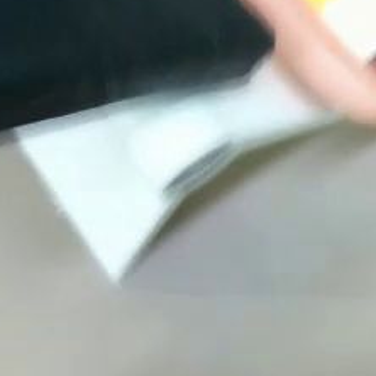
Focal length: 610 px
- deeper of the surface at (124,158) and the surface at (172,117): the surface at (124,158)
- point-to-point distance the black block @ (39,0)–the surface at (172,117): 5 cm
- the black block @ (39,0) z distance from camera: 11 cm
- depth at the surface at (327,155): 24 cm
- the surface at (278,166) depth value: 24 cm
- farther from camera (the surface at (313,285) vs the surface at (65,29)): the surface at (313,285)
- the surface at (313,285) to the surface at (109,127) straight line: 10 cm
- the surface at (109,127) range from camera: 20 cm
